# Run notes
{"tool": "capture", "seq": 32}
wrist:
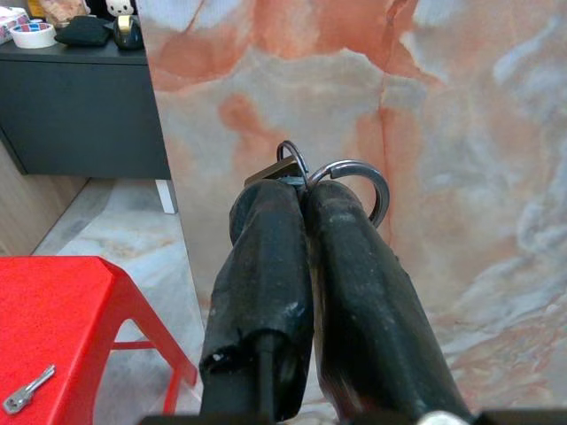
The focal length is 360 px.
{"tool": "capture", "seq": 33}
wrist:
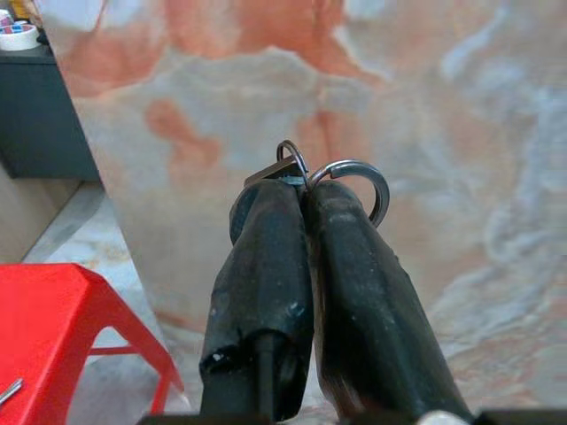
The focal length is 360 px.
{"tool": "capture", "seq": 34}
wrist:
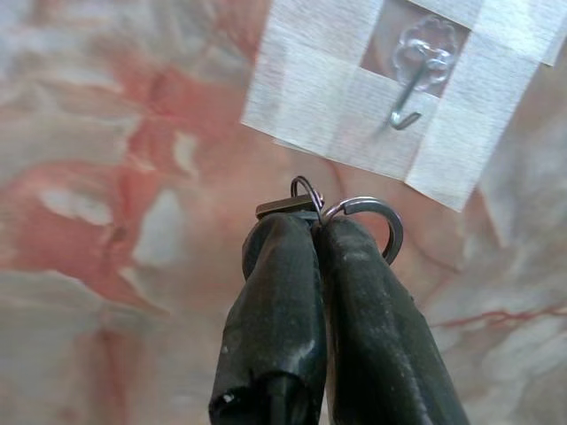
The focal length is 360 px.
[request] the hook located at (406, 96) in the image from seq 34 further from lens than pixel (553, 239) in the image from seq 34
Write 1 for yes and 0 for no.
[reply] 0
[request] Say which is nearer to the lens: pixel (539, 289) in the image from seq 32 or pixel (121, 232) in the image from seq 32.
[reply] Pixel (539, 289) in the image from seq 32, I think.
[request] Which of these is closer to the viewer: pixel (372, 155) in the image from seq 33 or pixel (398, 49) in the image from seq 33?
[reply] Pixel (398, 49) in the image from seq 33 is in front.
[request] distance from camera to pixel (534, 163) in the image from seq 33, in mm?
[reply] About 181 mm.
